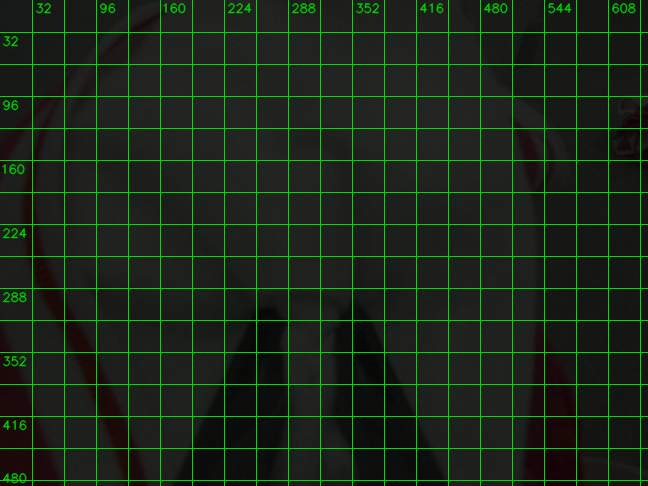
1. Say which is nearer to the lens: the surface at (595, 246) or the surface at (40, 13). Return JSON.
{"value": "surface at (595, 246)"}
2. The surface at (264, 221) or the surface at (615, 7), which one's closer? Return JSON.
{"value": "surface at (264, 221)"}
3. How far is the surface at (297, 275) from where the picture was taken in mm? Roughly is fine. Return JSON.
{"value_mm": 93}
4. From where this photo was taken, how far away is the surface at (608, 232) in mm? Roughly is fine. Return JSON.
{"value_mm": 414}
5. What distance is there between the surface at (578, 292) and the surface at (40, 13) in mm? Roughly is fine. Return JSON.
{"value_mm": 514}
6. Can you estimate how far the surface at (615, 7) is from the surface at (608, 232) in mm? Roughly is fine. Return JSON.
{"value_mm": 2010}
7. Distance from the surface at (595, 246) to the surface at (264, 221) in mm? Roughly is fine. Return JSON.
{"value_mm": 364}
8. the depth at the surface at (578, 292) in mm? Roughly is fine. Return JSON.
{"value_mm": 364}
